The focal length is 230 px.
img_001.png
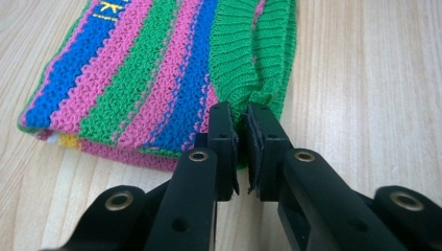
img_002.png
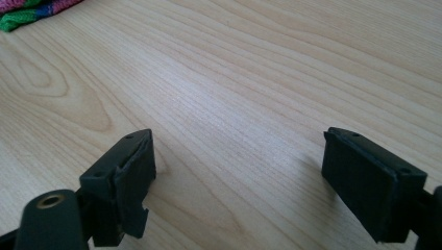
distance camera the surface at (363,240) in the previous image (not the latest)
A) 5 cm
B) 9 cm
A
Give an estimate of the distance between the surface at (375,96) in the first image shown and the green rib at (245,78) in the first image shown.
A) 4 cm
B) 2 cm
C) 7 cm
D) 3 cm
C
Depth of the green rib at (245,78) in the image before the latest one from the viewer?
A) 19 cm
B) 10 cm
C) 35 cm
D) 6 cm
B
